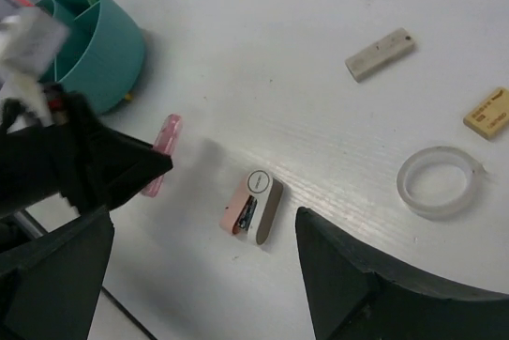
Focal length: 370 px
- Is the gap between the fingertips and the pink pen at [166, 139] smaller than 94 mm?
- No
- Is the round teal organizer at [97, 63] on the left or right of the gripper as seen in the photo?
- Left
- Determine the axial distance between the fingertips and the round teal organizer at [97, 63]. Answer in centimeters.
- 26.3 cm
